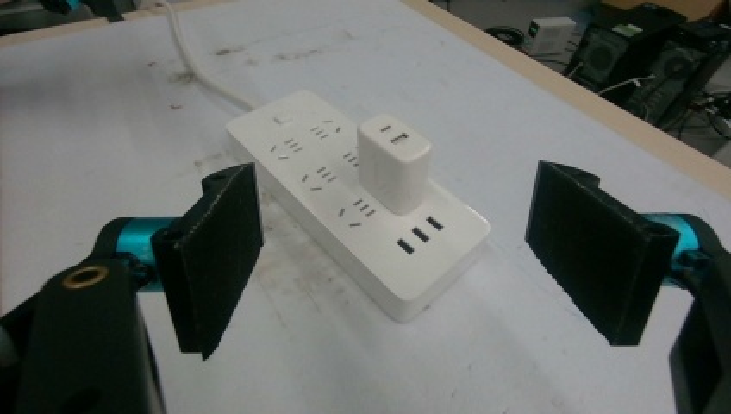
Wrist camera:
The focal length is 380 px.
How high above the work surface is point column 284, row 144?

It's 3.0 centimeters up.

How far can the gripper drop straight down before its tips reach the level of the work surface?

The tips are 13.5 centimeters up.

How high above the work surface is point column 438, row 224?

Its height is 3.0 centimeters.

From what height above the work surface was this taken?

It's 22.4 centimeters up.

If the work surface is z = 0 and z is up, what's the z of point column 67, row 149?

It's 0.0 centimeters up.

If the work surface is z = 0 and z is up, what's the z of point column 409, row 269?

Its height is 3.0 centimeters.

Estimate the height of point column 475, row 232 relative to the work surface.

It's 3.0 centimeters up.

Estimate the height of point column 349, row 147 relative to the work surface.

It's 3.0 centimeters up.

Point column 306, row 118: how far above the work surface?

It's 3.0 centimeters up.

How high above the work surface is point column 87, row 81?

It's 0.0 centimeters up.

